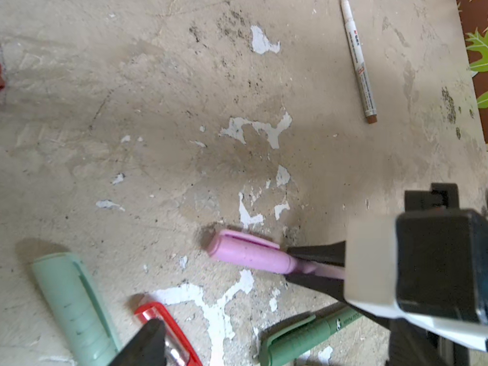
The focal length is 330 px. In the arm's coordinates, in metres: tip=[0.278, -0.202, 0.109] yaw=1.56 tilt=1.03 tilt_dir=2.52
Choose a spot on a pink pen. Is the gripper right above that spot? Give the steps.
Pink pen: at (258, 255)
Going straight down, the gripper lands at: (145, 309)
Offset right in the image ≈ 0.061 m
Offset up in the image ≈ 0.025 m
Image right, in the arm's axes = (cos(yaw), sin(yaw)) = (cos(1.56), sin(1.56)) = (0.011, 1.000)
Image up, in the arm's axes = (-sin(yaw), cos(yaw)) = (-1.000, 0.011)
Move = offset right × image right + offset up × image up = 0.061 × (0.011, 1.000) + 0.025 × (-1.000, 0.011) = (-0.024, 0.061) m
New position = tip + move = (0.278, -0.202) + (-0.024, 0.061) = (0.254, -0.141) m
Length of the move = √((-0.024)² + 0.061²) = 0.066 m
Lined up (within 0.02 m)? 0.066 ≥ 0.02, so no
